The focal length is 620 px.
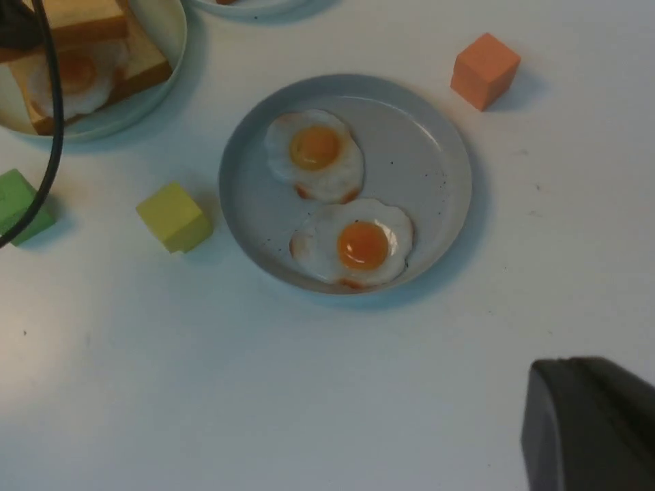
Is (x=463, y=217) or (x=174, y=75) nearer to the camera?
(x=463, y=217)

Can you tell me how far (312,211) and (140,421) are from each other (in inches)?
7.44

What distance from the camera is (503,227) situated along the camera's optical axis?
45.7 centimetres

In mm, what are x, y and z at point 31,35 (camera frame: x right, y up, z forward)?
(-192, 136, 405)

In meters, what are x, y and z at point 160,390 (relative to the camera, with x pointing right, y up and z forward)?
(-0.112, -0.098, 0.416)

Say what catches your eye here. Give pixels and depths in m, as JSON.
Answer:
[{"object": "bare white table", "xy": [591, 170], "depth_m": 0.475}]

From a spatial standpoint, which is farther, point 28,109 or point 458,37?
point 458,37

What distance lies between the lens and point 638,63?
51.4 cm

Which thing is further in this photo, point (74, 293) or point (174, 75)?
point (174, 75)

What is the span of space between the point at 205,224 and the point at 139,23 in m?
0.212

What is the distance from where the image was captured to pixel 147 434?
0.405 meters

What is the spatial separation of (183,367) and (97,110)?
225 millimetres

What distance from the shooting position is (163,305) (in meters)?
0.439

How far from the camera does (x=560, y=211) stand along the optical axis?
46.2cm

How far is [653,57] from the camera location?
51.5cm

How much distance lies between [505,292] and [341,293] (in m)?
0.118

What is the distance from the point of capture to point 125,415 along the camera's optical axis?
410 millimetres

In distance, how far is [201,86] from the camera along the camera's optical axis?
0.513 metres
